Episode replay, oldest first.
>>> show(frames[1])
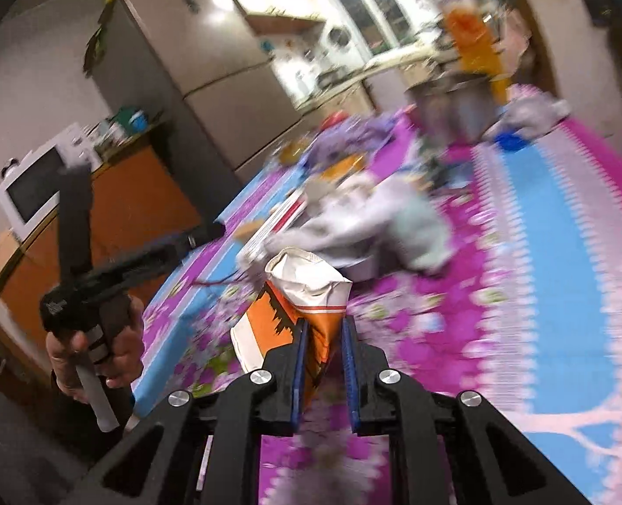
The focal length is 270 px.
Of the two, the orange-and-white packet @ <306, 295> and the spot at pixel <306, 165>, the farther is the spot at pixel <306, 165>.
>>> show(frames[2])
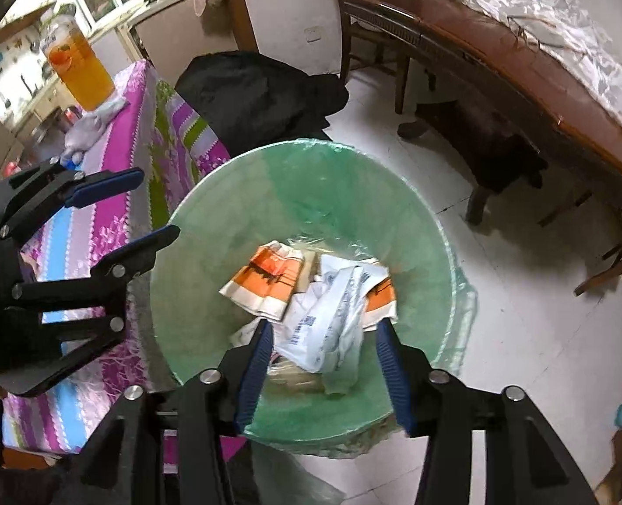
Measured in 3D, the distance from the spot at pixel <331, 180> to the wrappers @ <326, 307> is 129 mm.
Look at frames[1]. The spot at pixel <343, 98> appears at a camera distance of 1903 mm.
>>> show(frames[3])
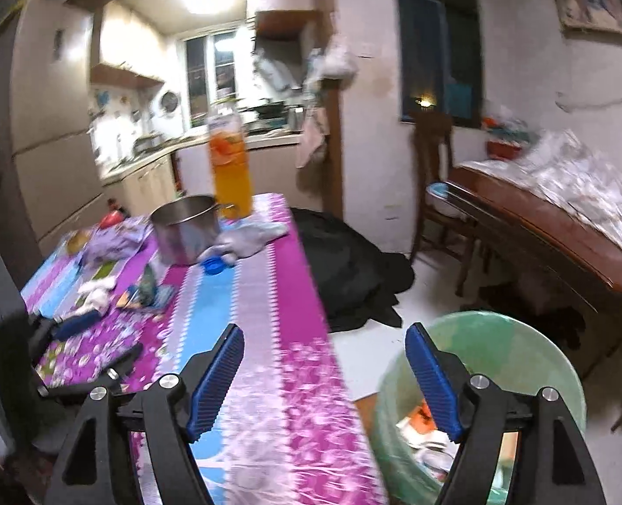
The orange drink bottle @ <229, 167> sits 555 mm from the camera.
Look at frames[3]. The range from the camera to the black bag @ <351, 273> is 1363 mm.
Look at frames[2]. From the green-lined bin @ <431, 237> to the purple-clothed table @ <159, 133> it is 506 mm.
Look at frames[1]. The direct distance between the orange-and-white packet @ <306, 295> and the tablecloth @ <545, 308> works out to 153 mm.
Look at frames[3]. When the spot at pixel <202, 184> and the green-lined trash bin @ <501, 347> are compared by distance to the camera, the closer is the green-lined trash bin @ <501, 347>.
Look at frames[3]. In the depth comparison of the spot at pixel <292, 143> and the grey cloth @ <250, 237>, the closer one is the grey cloth @ <250, 237>.
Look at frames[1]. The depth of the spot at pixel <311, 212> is 292 mm.
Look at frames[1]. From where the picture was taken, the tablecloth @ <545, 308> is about 121 mm away.
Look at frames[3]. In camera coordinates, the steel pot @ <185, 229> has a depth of 420 mm.
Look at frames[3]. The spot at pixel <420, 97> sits 1380 mm from the camera.
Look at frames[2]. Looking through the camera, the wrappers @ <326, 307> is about 266 mm away.
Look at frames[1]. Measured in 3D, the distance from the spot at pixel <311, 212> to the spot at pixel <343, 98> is 2019 mm.
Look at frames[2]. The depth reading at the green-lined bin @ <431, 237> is 200 mm.
